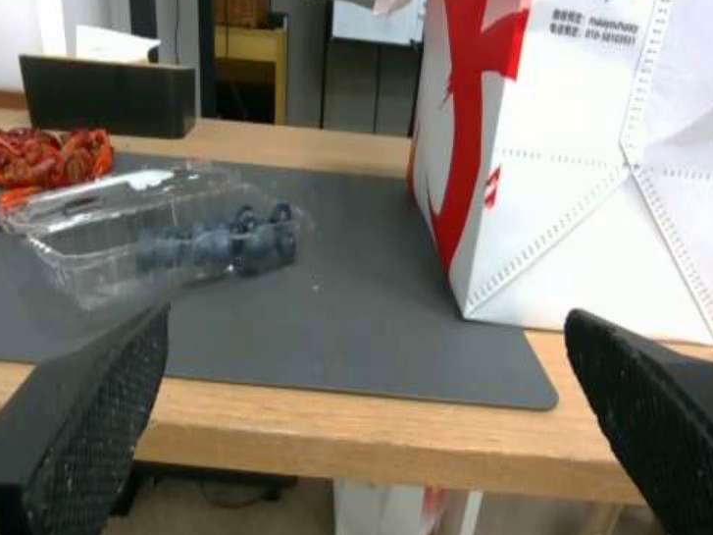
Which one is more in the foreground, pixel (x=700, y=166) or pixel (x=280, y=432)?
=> Pixel (x=280, y=432)
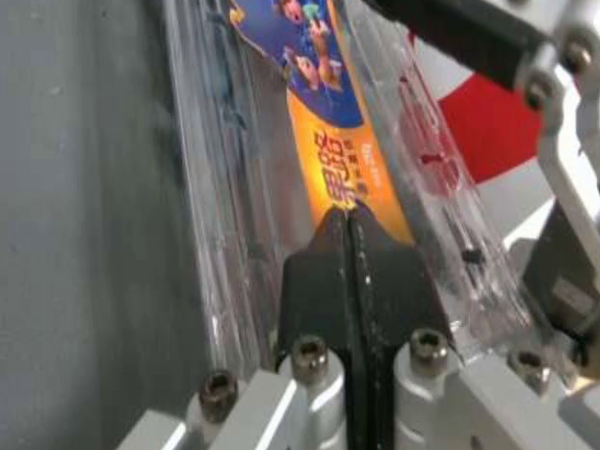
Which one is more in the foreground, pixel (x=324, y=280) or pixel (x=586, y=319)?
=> Pixel (x=324, y=280)
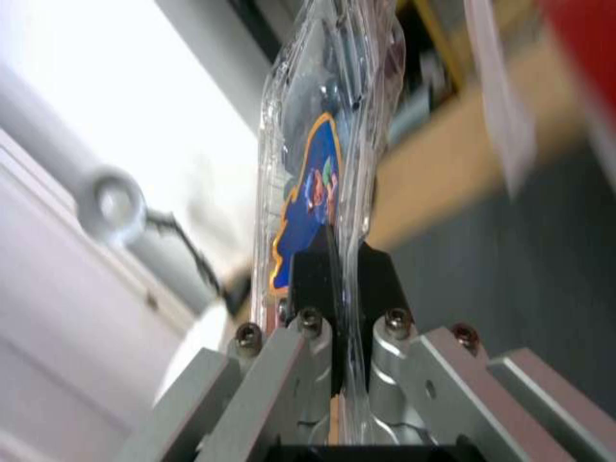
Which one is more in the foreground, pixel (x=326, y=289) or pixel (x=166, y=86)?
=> Pixel (x=326, y=289)
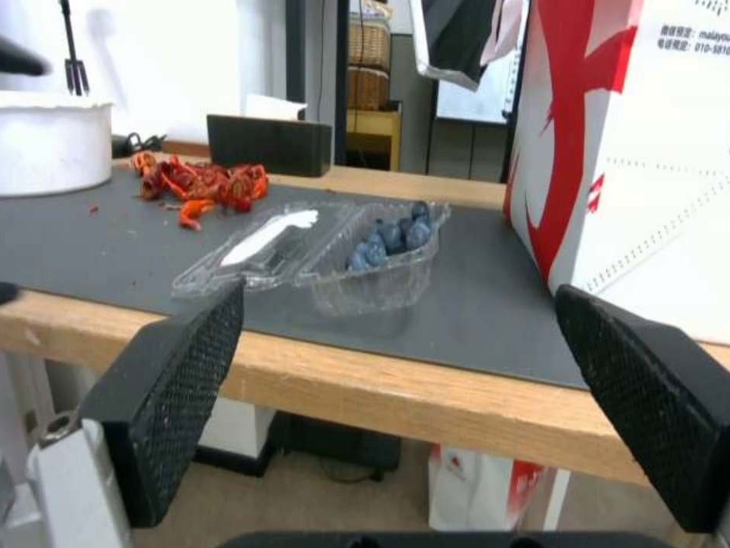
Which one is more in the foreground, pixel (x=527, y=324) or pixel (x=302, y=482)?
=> Pixel (x=527, y=324)
